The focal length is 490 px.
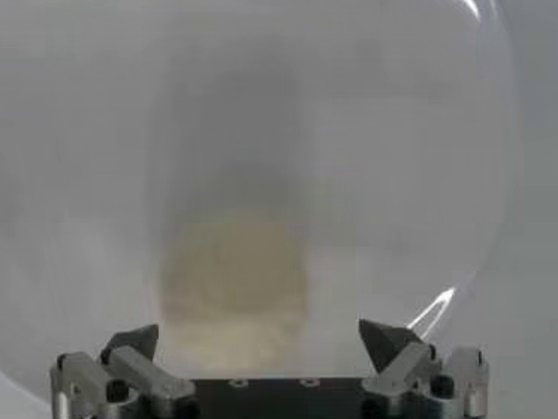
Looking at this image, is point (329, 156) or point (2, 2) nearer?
point (2, 2)

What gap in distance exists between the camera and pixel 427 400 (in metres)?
0.155

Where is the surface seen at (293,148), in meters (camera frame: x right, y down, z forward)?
(0.007, -0.033, 0.269)

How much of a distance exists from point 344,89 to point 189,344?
162 mm

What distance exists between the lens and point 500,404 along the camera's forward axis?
0.344 metres

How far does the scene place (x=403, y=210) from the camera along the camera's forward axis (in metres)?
0.290

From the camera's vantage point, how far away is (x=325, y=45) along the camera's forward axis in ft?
0.870

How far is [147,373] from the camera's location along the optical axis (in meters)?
0.157

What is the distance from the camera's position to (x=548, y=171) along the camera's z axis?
325mm

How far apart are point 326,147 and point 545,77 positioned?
0.491 ft

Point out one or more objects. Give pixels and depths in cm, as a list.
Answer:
- plate [29, 162]: 22.7 cm

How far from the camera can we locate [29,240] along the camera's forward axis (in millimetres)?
231

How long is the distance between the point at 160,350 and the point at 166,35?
163 mm

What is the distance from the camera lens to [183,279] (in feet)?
0.849

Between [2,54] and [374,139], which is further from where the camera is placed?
[374,139]

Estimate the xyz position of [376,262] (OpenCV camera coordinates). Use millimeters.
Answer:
(56, 31, 291)

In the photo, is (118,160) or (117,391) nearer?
(117,391)

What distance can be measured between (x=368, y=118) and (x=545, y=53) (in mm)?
125
